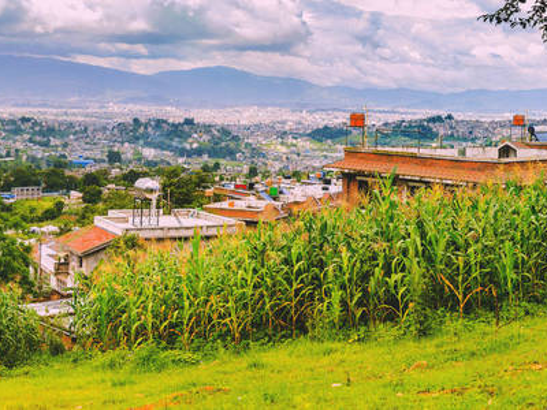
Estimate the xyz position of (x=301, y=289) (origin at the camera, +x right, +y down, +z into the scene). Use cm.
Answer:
(37, 110, 866)

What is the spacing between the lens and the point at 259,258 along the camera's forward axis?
8.97 meters

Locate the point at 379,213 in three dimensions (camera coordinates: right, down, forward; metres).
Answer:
(1.53, 0.13, 9.49)

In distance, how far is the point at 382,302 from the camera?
828 centimetres

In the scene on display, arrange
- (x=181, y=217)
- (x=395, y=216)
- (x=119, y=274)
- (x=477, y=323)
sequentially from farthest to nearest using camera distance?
(x=181, y=217) → (x=119, y=274) → (x=395, y=216) → (x=477, y=323)

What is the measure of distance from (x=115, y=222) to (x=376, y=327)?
89.3 ft

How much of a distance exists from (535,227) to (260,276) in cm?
378

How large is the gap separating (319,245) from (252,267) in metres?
1.00

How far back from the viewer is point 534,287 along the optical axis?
8360 mm

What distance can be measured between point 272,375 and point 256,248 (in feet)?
8.52

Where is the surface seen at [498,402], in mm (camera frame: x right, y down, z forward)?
(1607, 1415, 4637)

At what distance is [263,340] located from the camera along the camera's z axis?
8.38 m

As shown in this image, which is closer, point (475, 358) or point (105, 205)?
point (475, 358)

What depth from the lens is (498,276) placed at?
8198 millimetres

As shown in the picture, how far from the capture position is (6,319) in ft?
30.6

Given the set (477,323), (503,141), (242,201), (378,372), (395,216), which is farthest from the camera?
(242,201)

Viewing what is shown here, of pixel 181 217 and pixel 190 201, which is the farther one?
pixel 190 201

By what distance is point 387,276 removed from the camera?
8557mm

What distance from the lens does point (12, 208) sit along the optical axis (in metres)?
78.9

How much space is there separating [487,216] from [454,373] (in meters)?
3.57

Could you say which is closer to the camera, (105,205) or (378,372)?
(378,372)

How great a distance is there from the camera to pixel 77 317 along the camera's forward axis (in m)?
9.75

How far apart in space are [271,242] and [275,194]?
58.5 meters
